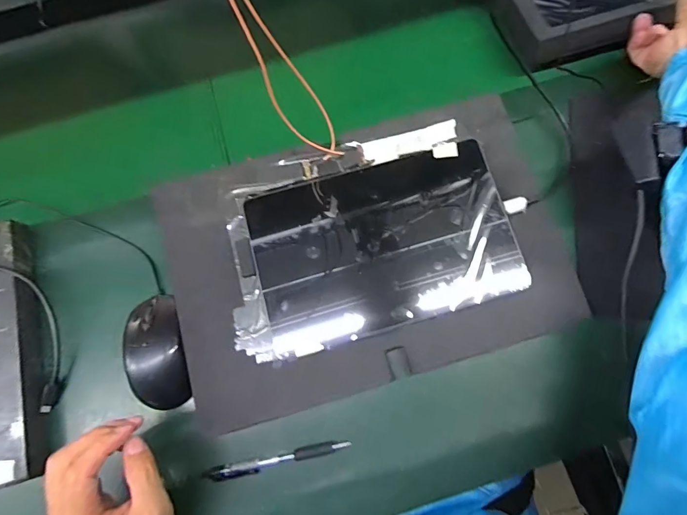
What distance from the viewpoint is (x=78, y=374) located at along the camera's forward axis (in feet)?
1.38

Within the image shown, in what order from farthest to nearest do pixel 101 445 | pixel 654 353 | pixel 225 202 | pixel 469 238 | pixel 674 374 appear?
1. pixel 225 202
2. pixel 469 238
3. pixel 101 445
4. pixel 654 353
5. pixel 674 374

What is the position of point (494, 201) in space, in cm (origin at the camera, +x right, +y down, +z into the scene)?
(15.4, -5.7, 37.8)

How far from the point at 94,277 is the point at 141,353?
122 mm

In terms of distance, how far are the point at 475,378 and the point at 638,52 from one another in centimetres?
39.8

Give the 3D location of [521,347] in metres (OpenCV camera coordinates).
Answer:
(0.176, 0.088, 0.365)

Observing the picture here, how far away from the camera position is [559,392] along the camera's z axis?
1.158 ft

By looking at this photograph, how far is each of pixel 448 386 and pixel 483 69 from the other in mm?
374

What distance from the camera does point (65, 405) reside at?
1.351 ft

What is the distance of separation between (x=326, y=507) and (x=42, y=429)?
28.6cm

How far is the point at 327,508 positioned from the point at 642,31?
589 millimetres

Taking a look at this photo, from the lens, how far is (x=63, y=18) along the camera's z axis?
567 millimetres

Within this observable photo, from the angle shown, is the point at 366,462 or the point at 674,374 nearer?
the point at 674,374

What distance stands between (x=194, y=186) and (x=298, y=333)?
0.645ft

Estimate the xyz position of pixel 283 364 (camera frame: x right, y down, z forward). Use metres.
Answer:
(-0.055, 0.101, 0.368)

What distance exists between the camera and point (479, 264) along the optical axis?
14.45 inches

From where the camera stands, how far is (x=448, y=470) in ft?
1.20

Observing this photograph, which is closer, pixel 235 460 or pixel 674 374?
pixel 674 374

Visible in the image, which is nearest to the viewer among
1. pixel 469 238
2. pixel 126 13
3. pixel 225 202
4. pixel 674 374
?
pixel 674 374

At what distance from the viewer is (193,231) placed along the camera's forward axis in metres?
0.42

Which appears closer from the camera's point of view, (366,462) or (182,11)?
(366,462)

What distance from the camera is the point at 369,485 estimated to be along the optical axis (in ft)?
1.23

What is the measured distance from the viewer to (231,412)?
38.1cm
